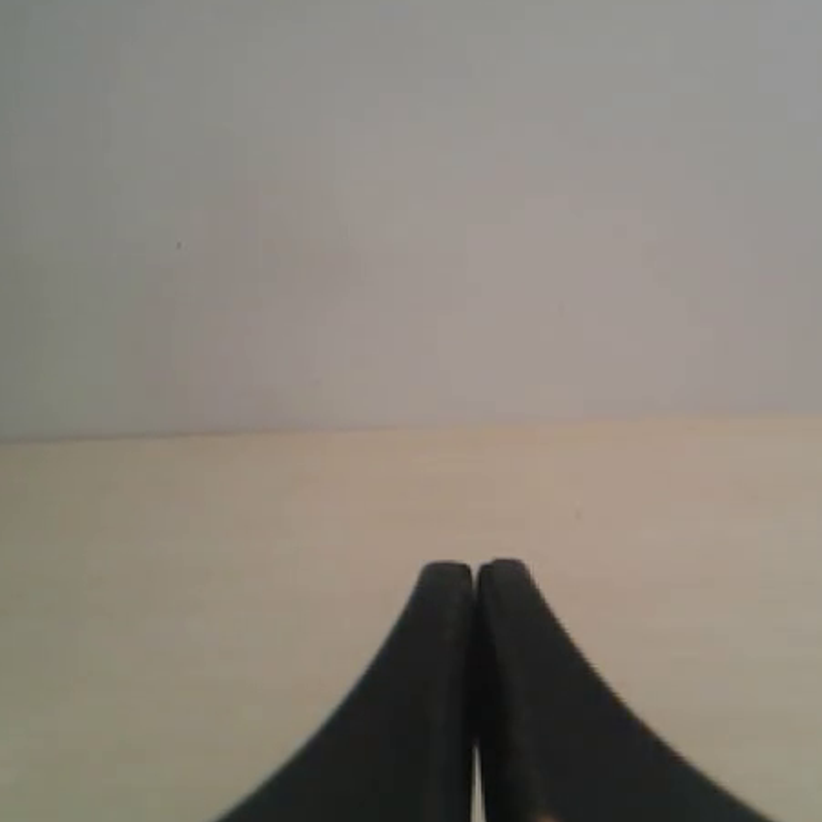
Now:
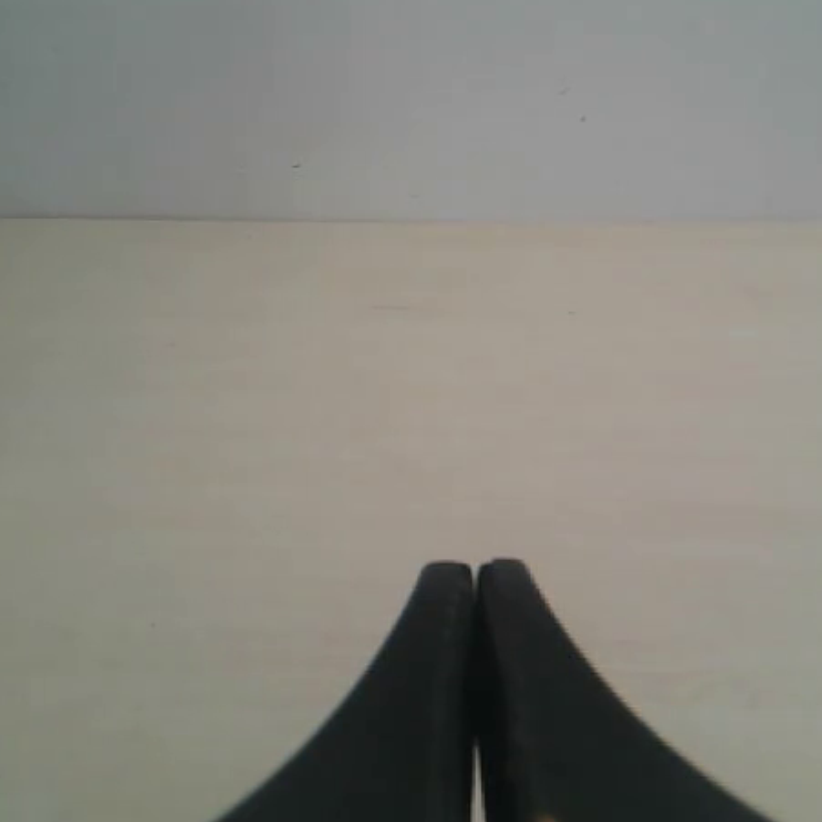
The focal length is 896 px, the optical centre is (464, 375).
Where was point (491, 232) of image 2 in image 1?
[499, 429]
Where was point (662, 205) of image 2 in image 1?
[657, 397]
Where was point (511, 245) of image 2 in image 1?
[518, 441]
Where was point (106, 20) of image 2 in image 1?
[148, 263]
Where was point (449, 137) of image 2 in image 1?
[456, 346]
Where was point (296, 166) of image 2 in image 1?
[317, 377]
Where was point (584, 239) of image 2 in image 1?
[586, 433]
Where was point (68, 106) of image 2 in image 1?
[111, 336]
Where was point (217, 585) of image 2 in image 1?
hidden
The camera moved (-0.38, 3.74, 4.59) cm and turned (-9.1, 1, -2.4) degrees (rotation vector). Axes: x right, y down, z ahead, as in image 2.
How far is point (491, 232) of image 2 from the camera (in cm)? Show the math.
Same point in image 1: (499, 429)
Lens distortion: small
With the camera's turn undone = (499, 429) rotated by (9.1, -1, 2.4) degrees = (484, 287)
Parallax in y = 287 - 232 = 55 px
Pixels from centre = 287 - 375 = -88 px
Depth = (focal length × move down - pixels from centre × move ahead) / parallax = (896 × 3.74 - (-88) × 4.59) / 55 = (3351.04 - (-403.92)) / 55 = 3754.96 / 55 = 68.3 cm
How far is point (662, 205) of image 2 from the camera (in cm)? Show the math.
Same point in image 1: (657, 397)
Lens distortion: small
With the camera's turn undone = (657, 397) rotated by (9.1, -1, 2.4) degrees = (644, 262)
Parallax in y = 262 - 205 = 57 px
Pixels from centre = 262 - 375 = -113 px
Depth = (focal length × move down - pixels from centre × move ahead) / parallax = (896 × 3.74 - (-113) × 4.59) / 57 = (3351.04 - (-518.67)) / 57 = 3869.71 / 57 = 67.9 cm
